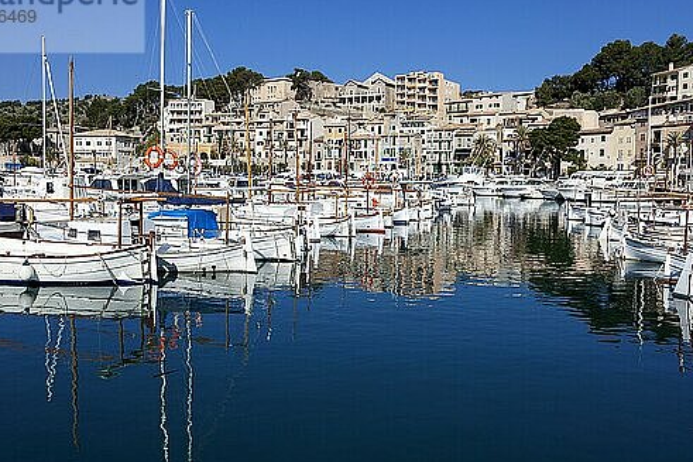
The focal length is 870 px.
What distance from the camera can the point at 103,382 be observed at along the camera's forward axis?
17.0 metres

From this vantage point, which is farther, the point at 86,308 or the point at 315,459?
the point at 86,308

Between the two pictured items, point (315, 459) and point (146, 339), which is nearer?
point (315, 459)

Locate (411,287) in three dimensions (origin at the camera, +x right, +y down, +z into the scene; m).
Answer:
(2.24, 1.94, 30.05)

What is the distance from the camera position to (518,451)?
13.3 metres

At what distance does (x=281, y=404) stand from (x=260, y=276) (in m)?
15.8

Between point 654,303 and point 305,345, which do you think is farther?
point 654,303

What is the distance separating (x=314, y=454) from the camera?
517 inches

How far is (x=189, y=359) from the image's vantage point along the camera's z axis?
18.9 m

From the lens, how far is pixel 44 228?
3541 cm

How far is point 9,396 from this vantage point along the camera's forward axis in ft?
52.8

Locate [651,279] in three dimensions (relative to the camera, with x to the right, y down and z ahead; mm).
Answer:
(11233, 1769, 32070)

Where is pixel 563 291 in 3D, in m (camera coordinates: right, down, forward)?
(7.37, 2.06, 29.55)

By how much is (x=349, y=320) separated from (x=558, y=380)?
24.8 feet

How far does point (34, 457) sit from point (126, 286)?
1464cm

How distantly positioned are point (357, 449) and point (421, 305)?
42.8 feet

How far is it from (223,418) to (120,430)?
1710mm

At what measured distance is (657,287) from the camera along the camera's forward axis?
30013 millimetres

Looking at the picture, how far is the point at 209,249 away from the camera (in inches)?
1197

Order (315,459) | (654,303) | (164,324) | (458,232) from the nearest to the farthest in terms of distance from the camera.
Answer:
(315,459) < (164,324) < (654,303) < (458,232)

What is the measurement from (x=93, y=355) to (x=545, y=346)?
10.4 metres

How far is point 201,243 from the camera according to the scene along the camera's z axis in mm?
31275

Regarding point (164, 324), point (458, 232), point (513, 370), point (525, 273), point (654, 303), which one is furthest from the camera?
point (458, 232)
